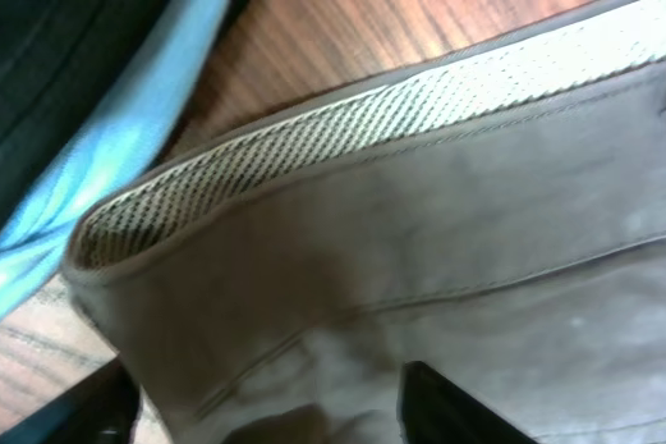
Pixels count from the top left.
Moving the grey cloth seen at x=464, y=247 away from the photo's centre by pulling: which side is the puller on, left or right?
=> right
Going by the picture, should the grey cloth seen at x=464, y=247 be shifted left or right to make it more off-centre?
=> right
